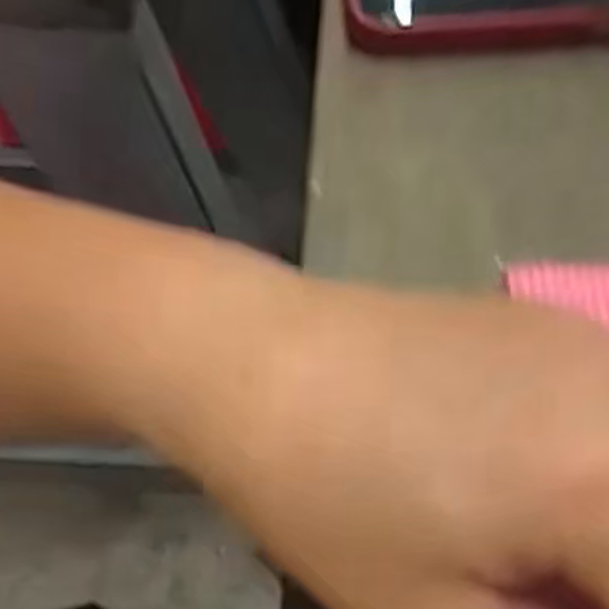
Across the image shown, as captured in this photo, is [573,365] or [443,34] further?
[443,34]

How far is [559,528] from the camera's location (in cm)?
15.9

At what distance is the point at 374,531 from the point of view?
16.7cm

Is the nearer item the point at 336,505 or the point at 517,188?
the point at 336,505

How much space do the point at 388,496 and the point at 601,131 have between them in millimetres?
206

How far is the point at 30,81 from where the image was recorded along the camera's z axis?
580 mm

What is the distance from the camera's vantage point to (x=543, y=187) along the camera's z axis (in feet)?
1.06

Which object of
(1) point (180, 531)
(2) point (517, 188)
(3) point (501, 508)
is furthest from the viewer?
(1) point (180, 531)

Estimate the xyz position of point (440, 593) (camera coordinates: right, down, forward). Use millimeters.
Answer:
(26, 54, 168)

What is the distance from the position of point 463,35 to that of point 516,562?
237 mm

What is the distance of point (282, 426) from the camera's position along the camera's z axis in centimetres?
17.4

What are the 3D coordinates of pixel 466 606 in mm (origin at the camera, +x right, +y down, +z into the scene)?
(31, 58, 170)

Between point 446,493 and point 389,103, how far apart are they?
0.671 ft

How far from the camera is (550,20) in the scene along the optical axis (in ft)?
1.15

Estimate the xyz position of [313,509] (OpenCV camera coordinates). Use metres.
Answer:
(0.002, 0.039, 0.172)

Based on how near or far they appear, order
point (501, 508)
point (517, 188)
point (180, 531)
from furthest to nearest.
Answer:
point (180, 531) → point (517, 188) → point (501, 508)

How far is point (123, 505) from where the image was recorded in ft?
3.32

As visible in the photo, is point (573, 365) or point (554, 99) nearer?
point (573, 365)

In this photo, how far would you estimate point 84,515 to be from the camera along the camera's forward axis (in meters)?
1.01

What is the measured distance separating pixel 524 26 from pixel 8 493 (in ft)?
2.73

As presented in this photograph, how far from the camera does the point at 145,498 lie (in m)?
1.01

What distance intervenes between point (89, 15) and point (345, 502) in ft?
1.42

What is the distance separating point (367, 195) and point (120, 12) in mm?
274
